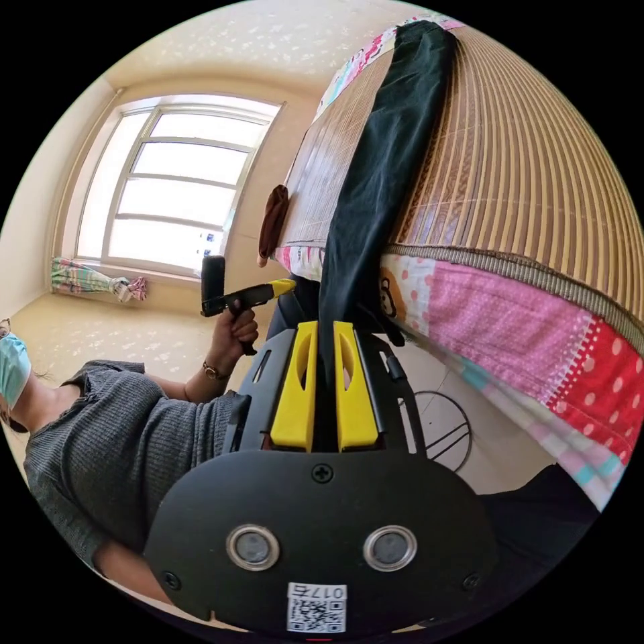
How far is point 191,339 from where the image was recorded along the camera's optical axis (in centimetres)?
120.6

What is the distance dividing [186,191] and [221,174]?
1.122 feet

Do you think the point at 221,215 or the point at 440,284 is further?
the point at 221,215

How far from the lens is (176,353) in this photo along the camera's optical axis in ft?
3.254

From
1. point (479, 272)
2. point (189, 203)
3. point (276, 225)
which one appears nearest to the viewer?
point (479, 272)

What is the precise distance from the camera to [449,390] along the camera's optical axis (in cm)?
70.8

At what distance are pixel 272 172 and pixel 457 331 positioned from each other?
1.722 m

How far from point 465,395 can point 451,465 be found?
1.038 feet

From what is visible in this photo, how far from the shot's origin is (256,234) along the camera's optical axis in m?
1.396

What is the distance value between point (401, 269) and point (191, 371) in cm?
117.3

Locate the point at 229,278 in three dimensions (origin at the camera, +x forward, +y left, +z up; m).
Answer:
(1.496, 0.822, 0.446)

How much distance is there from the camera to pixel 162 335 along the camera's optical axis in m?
1.074

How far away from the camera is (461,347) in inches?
5.39

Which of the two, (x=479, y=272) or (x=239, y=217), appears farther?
(x=239, y=217)

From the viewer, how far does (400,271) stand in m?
0.178

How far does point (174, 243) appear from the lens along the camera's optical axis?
129.0 cm

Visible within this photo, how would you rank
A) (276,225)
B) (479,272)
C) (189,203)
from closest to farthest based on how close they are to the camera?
(479,272) < (276,225) < (189,203)

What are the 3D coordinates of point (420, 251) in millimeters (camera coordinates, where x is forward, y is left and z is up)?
(153, -92, 72)

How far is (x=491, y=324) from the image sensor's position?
101 millimetres

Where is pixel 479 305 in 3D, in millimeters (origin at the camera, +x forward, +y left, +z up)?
(108, -114, 17)

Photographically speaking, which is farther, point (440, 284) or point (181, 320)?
point (181, 320)

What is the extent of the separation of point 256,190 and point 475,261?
167.8 cm

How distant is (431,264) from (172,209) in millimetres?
2040
